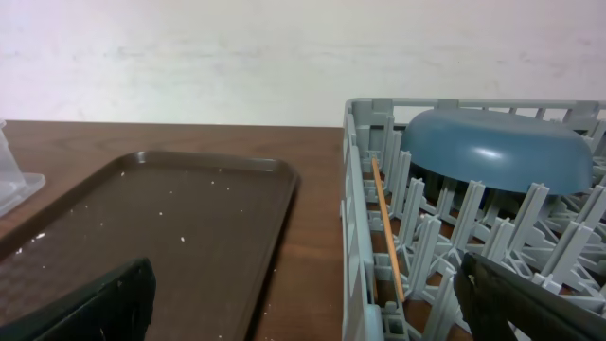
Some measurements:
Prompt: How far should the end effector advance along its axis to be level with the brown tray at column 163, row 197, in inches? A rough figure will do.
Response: 11 in

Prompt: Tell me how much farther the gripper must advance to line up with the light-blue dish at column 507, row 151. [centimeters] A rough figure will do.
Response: 20 cm

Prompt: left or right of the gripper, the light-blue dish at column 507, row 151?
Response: right

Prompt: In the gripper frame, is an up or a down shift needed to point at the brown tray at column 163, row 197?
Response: down

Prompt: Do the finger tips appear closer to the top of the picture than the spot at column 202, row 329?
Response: yes

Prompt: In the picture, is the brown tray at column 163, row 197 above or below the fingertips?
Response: above

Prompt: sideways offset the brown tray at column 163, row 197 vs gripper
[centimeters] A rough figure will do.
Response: 19 cm to the left

